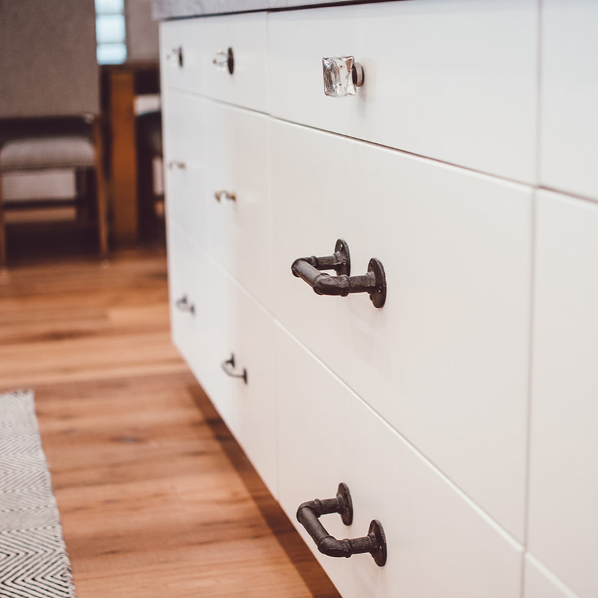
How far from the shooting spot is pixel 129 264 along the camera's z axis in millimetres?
3524

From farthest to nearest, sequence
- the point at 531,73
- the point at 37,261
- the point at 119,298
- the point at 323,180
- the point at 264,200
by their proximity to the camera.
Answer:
the point at 37,261 > the point at 119,298 > the point at 264,200 > the point at 323,180 > the point at 531,73

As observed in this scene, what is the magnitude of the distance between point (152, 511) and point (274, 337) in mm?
445

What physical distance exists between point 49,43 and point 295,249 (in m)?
2.54

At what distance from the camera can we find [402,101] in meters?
0.80

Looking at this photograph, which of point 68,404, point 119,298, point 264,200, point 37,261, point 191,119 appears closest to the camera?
point 264,200

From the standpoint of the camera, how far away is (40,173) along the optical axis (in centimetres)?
492

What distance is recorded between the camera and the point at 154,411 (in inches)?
80.3

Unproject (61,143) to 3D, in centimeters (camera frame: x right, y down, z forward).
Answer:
(-81, -53, 345)

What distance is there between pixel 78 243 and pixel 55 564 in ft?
8.62

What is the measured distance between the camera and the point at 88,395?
216cm

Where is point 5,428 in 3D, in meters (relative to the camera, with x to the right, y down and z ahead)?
(-0.57, 0.25, 1.97)

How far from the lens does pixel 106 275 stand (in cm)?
335

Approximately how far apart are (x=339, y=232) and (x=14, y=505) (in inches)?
35.1

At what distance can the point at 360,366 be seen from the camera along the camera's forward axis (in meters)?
0.97

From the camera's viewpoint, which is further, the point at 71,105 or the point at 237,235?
the point at 71,105

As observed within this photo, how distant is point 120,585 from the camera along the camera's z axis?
136 cm

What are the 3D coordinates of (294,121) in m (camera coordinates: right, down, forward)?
(0.00, -0.20, 1.13)

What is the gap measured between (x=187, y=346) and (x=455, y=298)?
4.46ft

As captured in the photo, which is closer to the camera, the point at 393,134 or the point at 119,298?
the point at 393,134

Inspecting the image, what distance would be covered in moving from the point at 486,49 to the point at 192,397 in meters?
1.56

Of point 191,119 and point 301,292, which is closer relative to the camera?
point 301,292

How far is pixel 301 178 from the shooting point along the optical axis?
1.12 m
